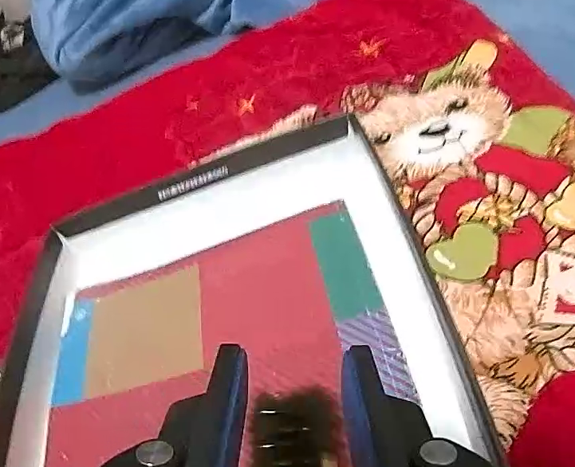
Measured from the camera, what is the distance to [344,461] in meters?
0.17

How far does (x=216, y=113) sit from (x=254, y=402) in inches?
11.37

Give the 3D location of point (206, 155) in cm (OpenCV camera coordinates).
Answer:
(-6.4, -6.2, 38.1)

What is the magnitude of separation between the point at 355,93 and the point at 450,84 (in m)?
0.08

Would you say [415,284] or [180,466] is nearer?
[180,466]

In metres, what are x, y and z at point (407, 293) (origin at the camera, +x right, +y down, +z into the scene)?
(0.053, 0.027, 0.213)

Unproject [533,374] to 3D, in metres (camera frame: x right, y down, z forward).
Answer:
(0.099, 0.057, 0.175)

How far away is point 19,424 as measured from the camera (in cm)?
21.4

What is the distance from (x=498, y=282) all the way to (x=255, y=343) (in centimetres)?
11.8

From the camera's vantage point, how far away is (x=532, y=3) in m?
0.43

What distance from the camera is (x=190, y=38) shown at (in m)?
0.64

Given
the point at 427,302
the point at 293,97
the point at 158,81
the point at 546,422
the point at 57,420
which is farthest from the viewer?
the point at 158,81

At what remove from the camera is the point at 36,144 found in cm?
51.3

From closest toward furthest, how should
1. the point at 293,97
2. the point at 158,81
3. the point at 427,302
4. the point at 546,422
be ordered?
the point at 546,422
the point at 427,302
the point at 293,97
the point at 158,81

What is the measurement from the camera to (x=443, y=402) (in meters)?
0.17

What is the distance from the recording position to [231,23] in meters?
0.59

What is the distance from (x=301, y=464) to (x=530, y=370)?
0.10 m

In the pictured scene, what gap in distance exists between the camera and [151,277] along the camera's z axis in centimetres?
28.6

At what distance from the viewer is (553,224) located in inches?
8.63

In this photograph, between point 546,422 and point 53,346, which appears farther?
point 53,346

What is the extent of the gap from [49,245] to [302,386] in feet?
0.66

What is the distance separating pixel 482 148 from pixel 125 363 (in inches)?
9.41

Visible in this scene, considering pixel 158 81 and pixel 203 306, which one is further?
pixel 158 81
